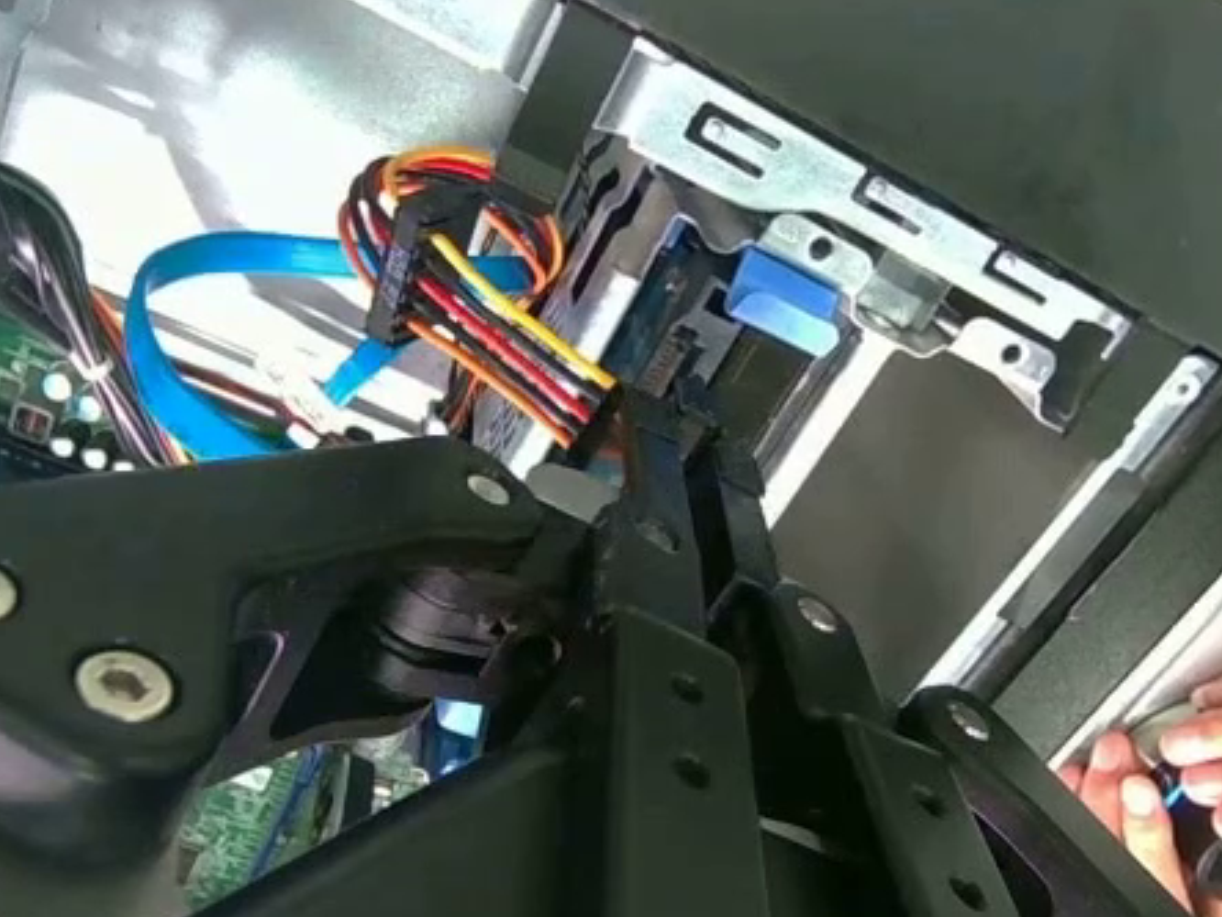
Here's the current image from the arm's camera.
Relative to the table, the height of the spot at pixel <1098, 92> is 176 millimetres.
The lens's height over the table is 315 millimetres.
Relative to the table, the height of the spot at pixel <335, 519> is 232 millimetres.
